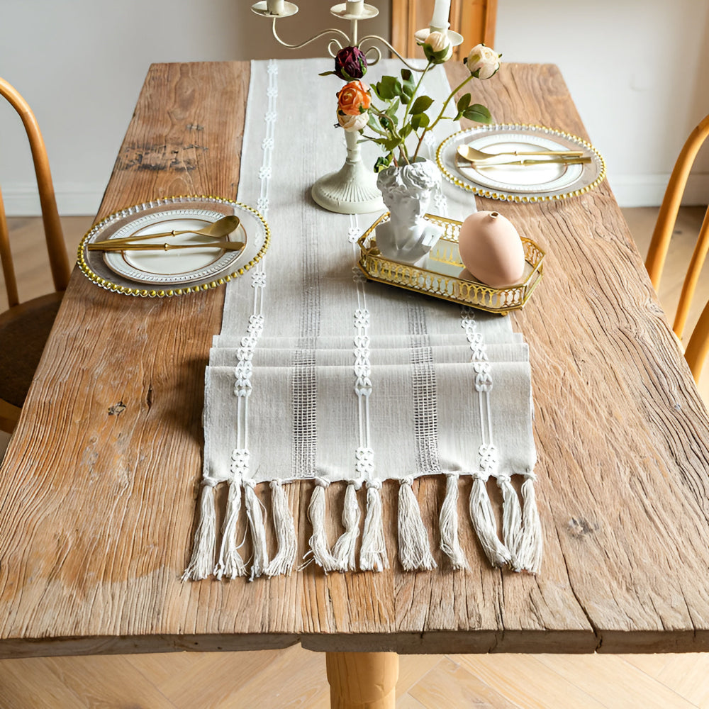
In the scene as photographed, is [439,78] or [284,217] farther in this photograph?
[439,78]

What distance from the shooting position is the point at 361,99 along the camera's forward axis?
0.90 metres

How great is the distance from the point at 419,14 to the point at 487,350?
1483 mm

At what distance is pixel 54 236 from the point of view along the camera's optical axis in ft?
4.82

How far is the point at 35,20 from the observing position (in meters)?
2.27

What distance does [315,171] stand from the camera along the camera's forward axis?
125 cm

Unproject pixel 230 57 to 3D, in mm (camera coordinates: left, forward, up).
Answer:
(390, 2377, 934)

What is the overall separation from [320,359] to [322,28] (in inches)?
69.1

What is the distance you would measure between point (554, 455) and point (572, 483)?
0.04 meters

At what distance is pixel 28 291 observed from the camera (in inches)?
90.5

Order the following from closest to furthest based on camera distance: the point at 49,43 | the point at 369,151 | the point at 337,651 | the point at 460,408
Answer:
the point at 337,651 < the point at 460,408 < the point at 369,151 < the point at 49,43

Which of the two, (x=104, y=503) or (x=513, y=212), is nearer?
(x=104, y=503)

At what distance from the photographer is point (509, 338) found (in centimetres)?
89

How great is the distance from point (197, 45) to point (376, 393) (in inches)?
74.7

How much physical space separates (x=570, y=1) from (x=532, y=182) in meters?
1.34

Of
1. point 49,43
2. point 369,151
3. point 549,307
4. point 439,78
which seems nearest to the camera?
point 549,307

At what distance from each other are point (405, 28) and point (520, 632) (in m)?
1.79

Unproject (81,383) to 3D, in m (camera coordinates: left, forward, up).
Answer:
(0.32, 0.88, -0.03)

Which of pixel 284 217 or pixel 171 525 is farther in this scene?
pixel 284 217

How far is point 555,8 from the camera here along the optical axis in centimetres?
223

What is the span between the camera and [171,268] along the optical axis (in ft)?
3.37

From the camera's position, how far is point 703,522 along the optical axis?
2.38 feet

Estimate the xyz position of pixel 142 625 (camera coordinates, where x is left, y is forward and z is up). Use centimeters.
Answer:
(18, 65, -23)
